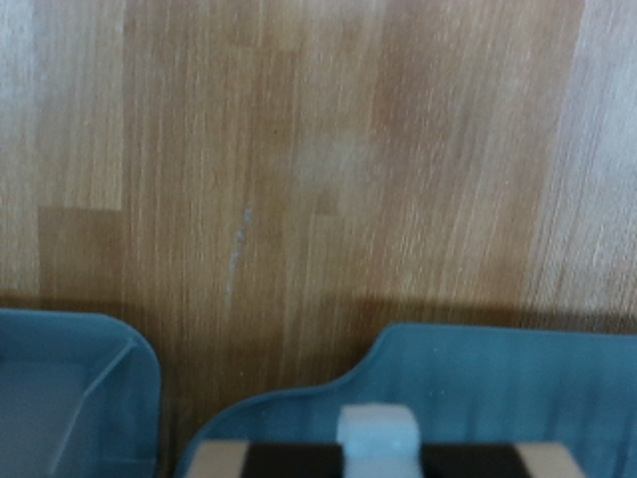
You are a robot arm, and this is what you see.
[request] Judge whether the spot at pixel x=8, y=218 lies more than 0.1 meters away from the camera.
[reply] Yes
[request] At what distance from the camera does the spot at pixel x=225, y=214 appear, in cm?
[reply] Close to 21.2 centimeters.
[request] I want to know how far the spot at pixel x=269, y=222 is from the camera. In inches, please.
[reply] 8.4 inches or so.
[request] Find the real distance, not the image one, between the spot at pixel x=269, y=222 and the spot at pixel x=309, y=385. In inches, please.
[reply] The distance is about 2.6 inches.
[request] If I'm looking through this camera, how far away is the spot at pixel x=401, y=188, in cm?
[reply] Roughly 21.6 centimeters.
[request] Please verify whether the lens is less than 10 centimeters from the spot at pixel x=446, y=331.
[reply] No
